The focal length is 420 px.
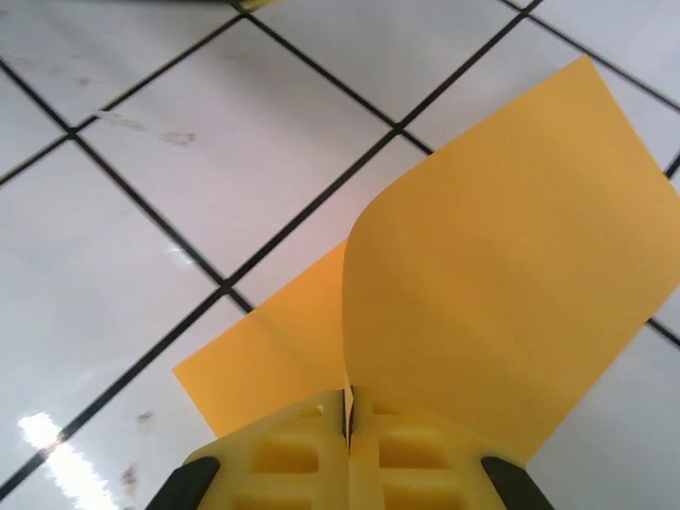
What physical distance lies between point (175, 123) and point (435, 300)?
0.435 ft

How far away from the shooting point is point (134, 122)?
181 millimetres

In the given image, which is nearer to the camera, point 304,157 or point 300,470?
point 300,470

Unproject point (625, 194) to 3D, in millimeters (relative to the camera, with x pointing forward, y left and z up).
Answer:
(172, -118, 27)

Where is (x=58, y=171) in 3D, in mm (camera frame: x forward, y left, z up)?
(172, 116, 36)

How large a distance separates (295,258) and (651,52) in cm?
20.3

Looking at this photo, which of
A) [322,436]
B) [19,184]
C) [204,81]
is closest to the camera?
[322,436]

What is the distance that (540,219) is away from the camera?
16.5cm

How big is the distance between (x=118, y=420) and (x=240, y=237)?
0.249ft

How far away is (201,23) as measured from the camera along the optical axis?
203 millimetres

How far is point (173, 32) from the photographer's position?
20.0 centimetres

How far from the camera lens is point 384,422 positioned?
74 mm

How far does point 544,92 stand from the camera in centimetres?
18.8

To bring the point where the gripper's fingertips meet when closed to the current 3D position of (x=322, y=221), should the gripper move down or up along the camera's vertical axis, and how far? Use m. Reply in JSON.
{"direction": "up", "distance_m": 0.049}

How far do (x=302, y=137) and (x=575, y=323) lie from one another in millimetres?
131

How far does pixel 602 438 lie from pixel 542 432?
2.1 cm

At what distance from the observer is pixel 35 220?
0.164m

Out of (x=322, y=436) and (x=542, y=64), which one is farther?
(x=542, y=64)

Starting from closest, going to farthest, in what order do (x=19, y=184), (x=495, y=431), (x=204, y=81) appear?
1. (x=495, y=431)
2. (x=19, y=184)
3. (x=204, y=81)

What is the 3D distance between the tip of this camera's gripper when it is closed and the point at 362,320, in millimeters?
59

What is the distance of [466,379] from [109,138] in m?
0.173

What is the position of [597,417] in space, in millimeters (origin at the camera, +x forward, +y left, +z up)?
(144, -89, -55)

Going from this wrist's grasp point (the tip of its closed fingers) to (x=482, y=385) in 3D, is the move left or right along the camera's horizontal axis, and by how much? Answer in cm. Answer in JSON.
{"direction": "right", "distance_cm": 4.7}

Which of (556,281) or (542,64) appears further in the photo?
(542,64)

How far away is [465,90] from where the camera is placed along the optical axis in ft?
0.632

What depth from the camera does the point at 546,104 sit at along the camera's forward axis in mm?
186

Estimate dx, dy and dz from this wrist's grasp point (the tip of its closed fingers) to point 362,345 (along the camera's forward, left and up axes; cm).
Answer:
(5.3, -0.6, 0.4)
